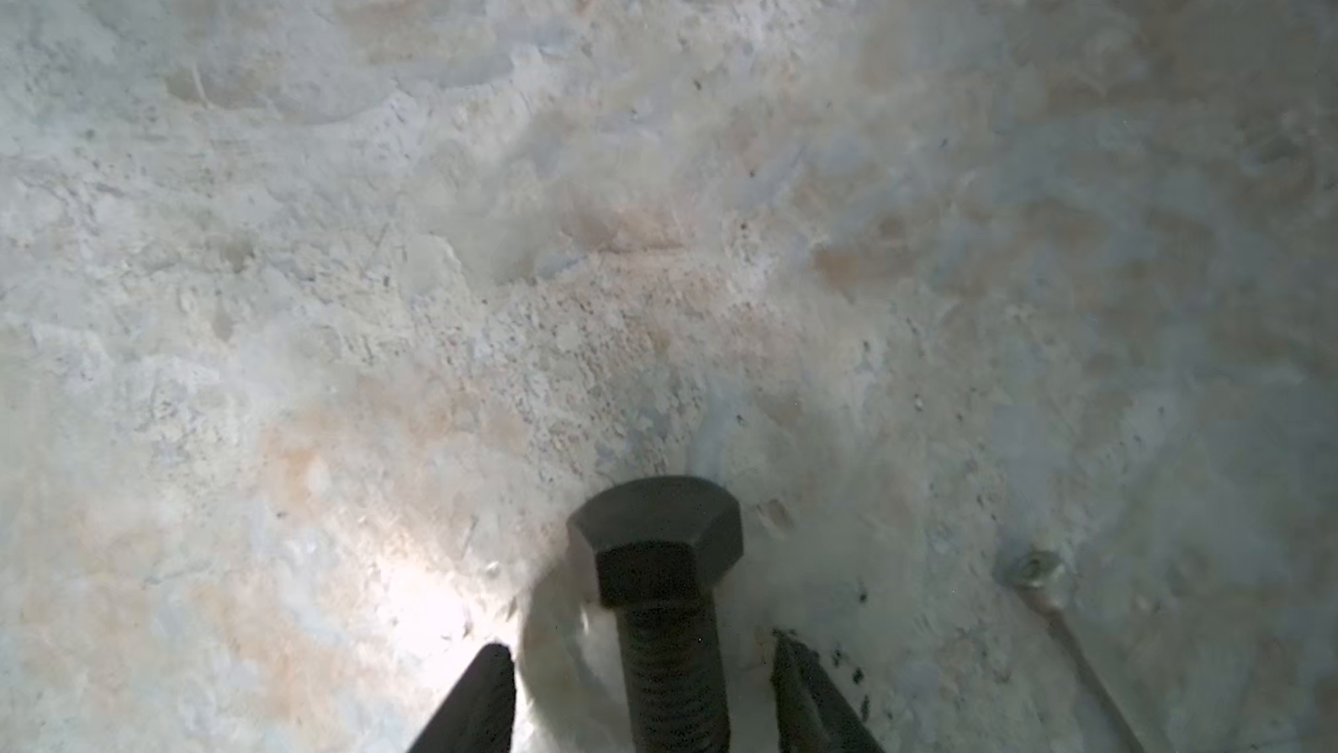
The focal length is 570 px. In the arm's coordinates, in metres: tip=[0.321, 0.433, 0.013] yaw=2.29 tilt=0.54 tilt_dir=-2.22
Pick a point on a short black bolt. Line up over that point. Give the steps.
Short black bolt: at (669, 625)
Spot straight below the gripper: (627, 677)
Offset right in the picture ≈ 0.007 m
Offset up in the picture ≈ 0.013 m
Picture right, in the arm's axes = (cos(yaw), sin(yaw)) = (cos(2.29), sin(2.29)) = (-0.659, 0.752)
Picture up, in the arm's axes = (-sin(yaw), cos(yaw)) = (-0.752, -0.659)
Move = offset right * picture right + offset up * picture up = 0.007 * (-0.659, 0.752) + 0.013 * (-0.752, -0.659) = (-0.014, -0.003) m
New position = tip + move = (0.321, 0.433) + (-0.014, -0.003) = (0.307, 0.430) m
Distance to move = sqrt((-0.014)^2 + (-0.003)^2) = 0.014 m
Lined up already (within 0.02 m)? 0.014 < 0.02, so yes
